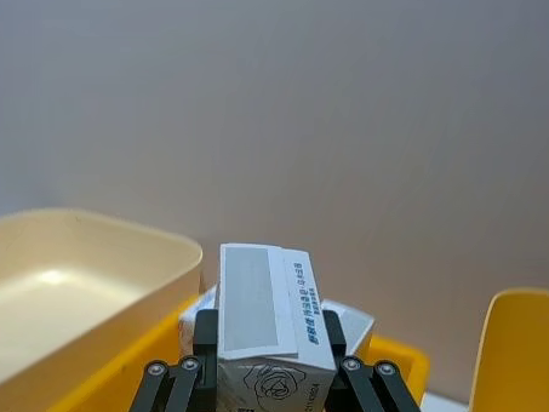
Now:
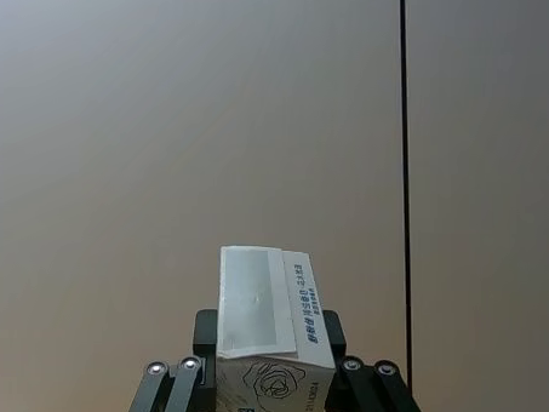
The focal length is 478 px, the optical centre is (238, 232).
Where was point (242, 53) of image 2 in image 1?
out of view
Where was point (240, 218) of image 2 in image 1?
out of view
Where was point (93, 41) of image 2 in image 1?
out of view
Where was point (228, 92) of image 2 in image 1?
out of view
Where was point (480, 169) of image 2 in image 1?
out of view
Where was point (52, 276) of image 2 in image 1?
[257, 58]
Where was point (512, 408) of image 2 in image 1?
out of view
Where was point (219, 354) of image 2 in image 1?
moved
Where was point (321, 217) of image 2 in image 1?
out of view
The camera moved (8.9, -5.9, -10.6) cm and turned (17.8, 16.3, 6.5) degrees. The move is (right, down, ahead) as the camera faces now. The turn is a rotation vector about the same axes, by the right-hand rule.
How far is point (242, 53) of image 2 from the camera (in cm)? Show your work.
In image 1: out of view, so can't triangulate
Depth ≈ 43.6 cm
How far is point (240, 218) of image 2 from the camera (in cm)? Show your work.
In image 1: out of view, so can't triangulate
Depth ≈ 44.6 cm
